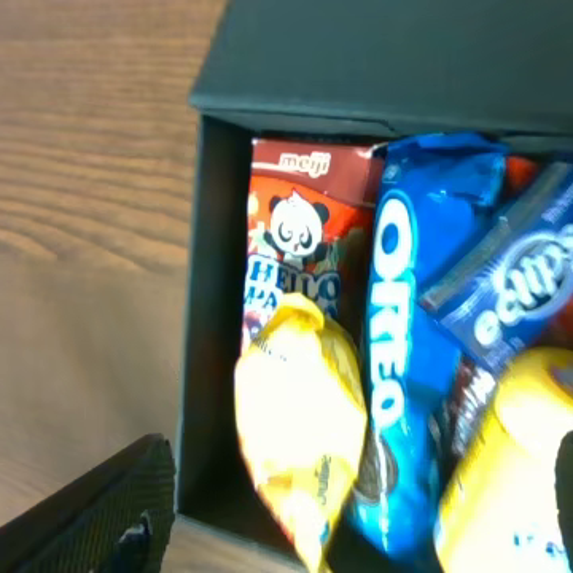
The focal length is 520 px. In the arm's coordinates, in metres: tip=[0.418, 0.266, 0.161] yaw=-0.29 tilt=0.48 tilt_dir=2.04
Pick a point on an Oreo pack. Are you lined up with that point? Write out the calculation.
Oreo pack: at (401, 319)
Where the gripper would land: (457, 352)
Gap right in the image ≈ -0.019 m
Gap up in the image ≈ 0.013 m
Image right, in the arm's axes = (cos(yaw), sin(yaw)) = (cos(-0.29), sin(-0.29)) = (0.958, -0.286)
Image up, in the arm's axes = (-sin(yaw), cos(yaw)) = (0.286, 0.958)
Move = gap right × image right + gap up × image up = -0.019 × (0.958, -0.286) + 0.013 × (0.286, 0.958) = (-0.014, 0.018) m
Goal = tip + move = (0.418, 0.266) + (-0.014, 0.018) = (0.404, 0.284) m
Distance to move = √((-0.014)² + 0.018²) = 0.023 m
Lined up (within 0.02 m)? 0.023 ≥ 0.02, so no
